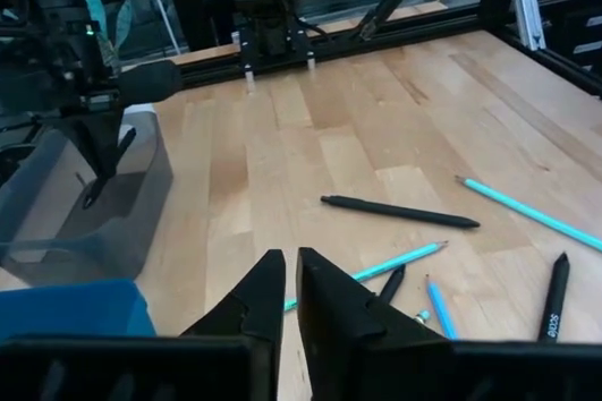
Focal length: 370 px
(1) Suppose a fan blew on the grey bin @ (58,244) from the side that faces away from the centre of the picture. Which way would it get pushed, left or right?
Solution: Right
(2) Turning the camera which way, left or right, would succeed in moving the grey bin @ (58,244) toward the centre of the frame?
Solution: Left
